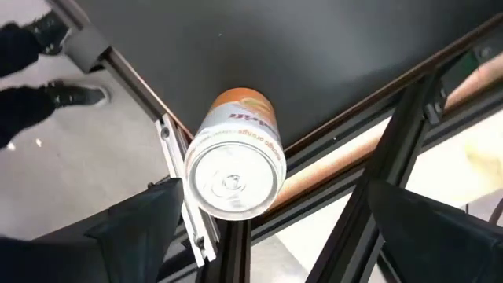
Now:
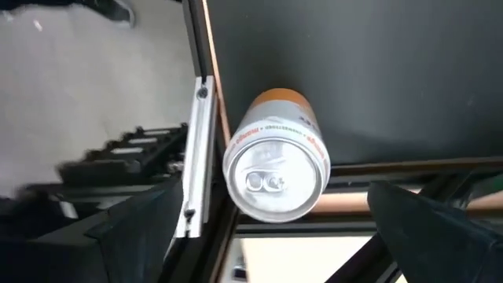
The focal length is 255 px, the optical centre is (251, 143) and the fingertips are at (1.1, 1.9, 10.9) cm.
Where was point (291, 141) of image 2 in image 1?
[225, 143]
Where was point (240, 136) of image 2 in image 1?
[186, 160]
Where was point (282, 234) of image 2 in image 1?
[294, 219]
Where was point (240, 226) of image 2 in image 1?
[253, 231]
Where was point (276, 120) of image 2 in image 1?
[207, 131]
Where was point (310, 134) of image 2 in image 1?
[241, 127]
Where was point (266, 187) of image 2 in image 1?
[230, 190]
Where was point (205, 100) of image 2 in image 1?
[170, 137]
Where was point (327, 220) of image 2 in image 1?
[330, 184]
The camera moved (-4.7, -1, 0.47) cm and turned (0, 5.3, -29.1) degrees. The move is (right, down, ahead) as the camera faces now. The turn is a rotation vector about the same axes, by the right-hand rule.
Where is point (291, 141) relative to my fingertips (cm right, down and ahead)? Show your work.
Same point in image 1: (225, 143)
Lens distortion: small
With the camera's turn undone = (225, 143) rotated by (0, -5.3, 29.1) degrees = (205, 124)
Disparity in x = 205 - 291 = -86 px
Pixels from centre = 205 - 251 = -46 px
Depth = (focal length * move right - pixels from centre * move ahead) / disparity = (255 * (-4.7) - (-46) * 0.47) / (-86) = (-1198.5 - (-21.62)) / (-86) = -1176.88 / (-86) = 13.7 cm
Right of the camera = (x - centre x) * depth / focal length = (291 - 251) * 13.7 / 255 = 2.1 cm
Down from the camera = (y - centre y) * depth / focal length = (141 - 143) * 13.7 / 255 = -0.1 cm
Offset = (right, down, depth) - fingertips = (2.1, -0.1, 13.7) - (1.1, 1.9, 10.9) = (1.0, -2.0, 2.8) cm
If I closed now, would that point be between the fingertips? no
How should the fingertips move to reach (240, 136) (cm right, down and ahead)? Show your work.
Same point in image 1: (186, 160)
Lens distortion: small
With the camera's turn undone = (186, 160) rotated by (0, -5.3, 29.1) degrees = (161, 120)
Disparity in x = 161 - 240 = -79 px
Pixels from centre = 161 - 251 = -90 px
Depth = (focal length * move right - pixels from centre * move ahead) / disparity = (255 * (-4.7) - (-90) * 0.47) / (-79) = (-1198.5 - (-42.3)) / (-79) = -1156.2 / (-79) = 14.6 cm
Right of the camera = (x - centre x) * depth / focal length = (240 - 251) * 14.6 / 255 = -0.6 cm
Down from the camera = (y - centre y) * depth / focal length = (136 - 143) * 14.6 / 255 = -0.4 cm
Offset = (right, down, depth) - fingertips = (-0.6, -0.4, 14.6) - (1.1, 1.9, 10.9) = (-1.7, -2.3, 3.7) cm
If I closed now, would that point be between the fingertips? no
